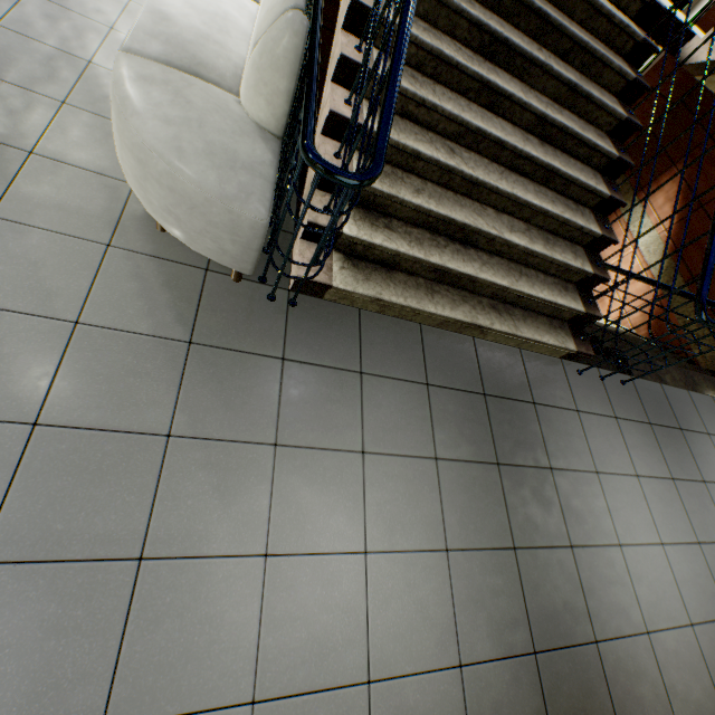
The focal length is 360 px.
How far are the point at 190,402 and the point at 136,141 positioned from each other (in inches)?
48.8

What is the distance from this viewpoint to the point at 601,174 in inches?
126

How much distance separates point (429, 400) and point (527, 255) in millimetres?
1509

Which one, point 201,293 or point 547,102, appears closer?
point 201,293

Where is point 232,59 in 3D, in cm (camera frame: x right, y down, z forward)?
(-73, -174, 209)

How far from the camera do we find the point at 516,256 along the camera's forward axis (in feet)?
9.50

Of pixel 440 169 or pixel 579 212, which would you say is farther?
pixel 579 212

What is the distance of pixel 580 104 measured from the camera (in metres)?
2.97

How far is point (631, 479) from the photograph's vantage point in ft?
9.55

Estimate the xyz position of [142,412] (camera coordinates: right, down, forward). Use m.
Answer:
(-1.00, 0.26, 1.66)

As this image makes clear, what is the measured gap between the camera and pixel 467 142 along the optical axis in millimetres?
2650

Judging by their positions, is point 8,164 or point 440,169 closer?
point 8,164

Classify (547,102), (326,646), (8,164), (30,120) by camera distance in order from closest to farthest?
(326,646), (8,164), (30,120), (547,102)

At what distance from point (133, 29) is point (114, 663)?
2.91 m

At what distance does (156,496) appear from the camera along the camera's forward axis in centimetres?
155

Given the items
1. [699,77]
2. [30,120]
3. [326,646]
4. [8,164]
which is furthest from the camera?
[699,77]

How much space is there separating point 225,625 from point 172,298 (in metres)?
1.57

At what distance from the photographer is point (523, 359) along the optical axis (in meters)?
3.01

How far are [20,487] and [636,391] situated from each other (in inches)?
181

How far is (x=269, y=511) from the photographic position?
1.71m

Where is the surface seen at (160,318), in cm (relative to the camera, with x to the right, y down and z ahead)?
(-104, -20, 189)

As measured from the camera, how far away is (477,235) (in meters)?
2.69

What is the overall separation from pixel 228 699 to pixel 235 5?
12.4 ft
